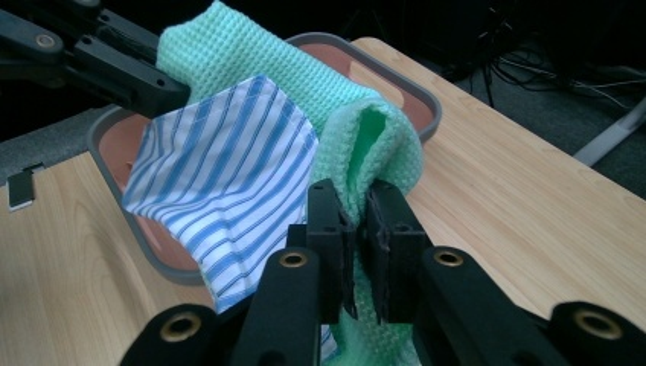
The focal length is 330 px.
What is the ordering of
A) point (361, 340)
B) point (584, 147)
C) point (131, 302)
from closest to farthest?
point (361, 340) < point (131, 302) < point (584, 147)

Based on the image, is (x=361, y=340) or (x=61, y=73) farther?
(x=61, y=73)

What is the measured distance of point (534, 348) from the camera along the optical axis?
4.6cm

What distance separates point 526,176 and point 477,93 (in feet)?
4.426

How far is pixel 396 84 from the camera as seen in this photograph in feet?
1.098

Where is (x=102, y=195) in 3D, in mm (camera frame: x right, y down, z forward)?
(-229, 14, 344)

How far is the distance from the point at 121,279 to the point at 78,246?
0.200ft

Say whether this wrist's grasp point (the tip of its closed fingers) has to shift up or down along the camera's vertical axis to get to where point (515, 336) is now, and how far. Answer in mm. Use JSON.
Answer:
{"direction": "down", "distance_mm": 16}

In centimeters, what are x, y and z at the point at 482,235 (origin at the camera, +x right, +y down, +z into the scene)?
(15.5, 5.1, 32.0)

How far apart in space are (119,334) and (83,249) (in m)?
0.097

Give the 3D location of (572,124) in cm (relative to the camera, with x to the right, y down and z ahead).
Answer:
(108.7, -25.4, 143.0)

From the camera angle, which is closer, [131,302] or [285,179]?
[285,179]

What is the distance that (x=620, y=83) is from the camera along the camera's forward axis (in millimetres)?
1528

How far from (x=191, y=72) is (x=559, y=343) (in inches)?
5.41

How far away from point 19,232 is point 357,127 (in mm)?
376

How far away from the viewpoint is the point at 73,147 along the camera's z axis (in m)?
1.217

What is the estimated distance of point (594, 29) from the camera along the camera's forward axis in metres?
1.228

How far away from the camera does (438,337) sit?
66 mm

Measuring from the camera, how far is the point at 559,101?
152.6cm

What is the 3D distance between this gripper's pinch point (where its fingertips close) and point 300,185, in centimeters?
2.4

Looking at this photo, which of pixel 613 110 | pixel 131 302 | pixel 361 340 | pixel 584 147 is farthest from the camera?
pixel 613 110

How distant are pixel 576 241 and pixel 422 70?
29.7 cm

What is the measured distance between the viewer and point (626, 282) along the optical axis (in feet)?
0.960

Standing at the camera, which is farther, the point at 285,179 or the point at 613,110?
the point at 613,110

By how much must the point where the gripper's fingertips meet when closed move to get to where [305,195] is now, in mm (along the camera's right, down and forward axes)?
(-15, -2, 12)

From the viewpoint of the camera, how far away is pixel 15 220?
1.065 feet

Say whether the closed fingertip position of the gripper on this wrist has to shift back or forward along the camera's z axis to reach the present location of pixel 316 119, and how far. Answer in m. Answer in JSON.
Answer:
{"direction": "forward", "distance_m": 0.022}
